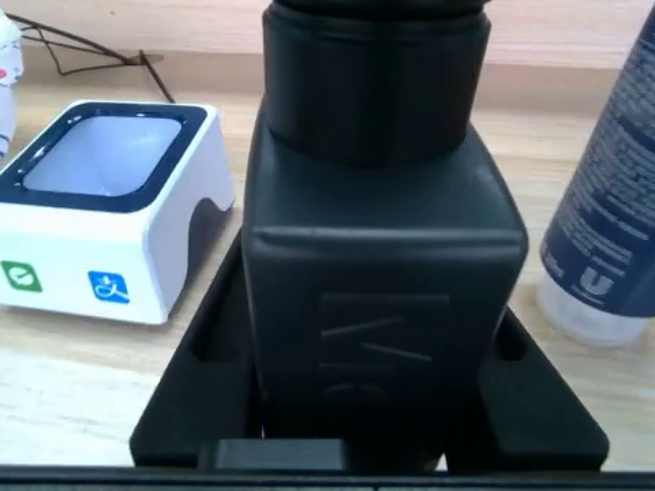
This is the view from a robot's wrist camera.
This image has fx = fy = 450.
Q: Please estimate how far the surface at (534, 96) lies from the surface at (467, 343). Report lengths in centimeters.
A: 42 centimeters.
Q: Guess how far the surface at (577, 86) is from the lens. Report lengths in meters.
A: 0.43 meters.
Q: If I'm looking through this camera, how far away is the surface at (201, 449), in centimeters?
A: 6 centimeters.
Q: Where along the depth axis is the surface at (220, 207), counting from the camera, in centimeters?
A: 26 centimeters.
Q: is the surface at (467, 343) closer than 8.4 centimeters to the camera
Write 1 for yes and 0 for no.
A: 1
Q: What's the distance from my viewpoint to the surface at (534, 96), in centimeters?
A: 42 centimeters.
